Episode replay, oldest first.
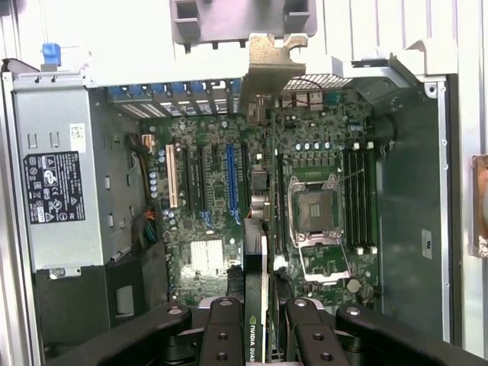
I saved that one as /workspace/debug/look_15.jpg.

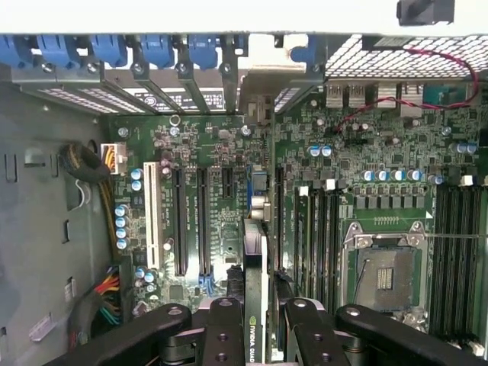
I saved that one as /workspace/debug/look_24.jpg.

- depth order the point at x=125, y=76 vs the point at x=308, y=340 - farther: the point at x=125, y=76
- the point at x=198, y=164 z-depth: 25 cm
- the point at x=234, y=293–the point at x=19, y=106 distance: 14 cm
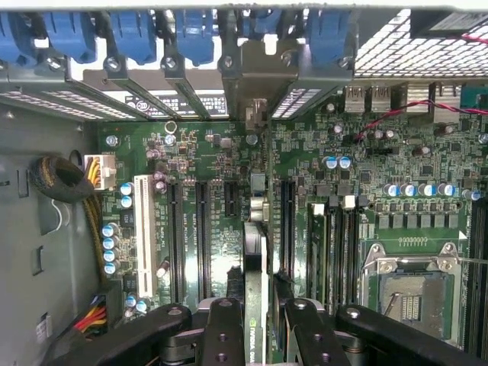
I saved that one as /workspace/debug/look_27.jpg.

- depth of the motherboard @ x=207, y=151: 22 cm
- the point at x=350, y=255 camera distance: 22 cm
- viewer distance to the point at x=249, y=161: 22 cm
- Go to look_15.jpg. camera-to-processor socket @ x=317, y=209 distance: 43 cm
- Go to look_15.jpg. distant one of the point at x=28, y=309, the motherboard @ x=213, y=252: the motherboard @ x=213, y=252
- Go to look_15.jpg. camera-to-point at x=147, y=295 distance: 32 cm
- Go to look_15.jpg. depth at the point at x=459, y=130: 28 cm
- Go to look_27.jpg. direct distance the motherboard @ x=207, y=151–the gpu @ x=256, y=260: 11 cm
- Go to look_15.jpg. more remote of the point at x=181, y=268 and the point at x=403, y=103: the point at x=181, y=268
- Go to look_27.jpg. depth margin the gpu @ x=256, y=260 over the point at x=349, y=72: 2 cm
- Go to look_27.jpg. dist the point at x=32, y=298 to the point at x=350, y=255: 20 cm
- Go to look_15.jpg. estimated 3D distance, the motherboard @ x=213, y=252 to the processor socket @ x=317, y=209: 16 cm
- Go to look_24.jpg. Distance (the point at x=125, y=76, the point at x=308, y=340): 14 cm
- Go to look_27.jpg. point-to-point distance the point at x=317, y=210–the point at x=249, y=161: 6 cm
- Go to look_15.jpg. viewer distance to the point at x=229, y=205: 42 cm
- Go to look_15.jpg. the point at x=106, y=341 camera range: 8 cm
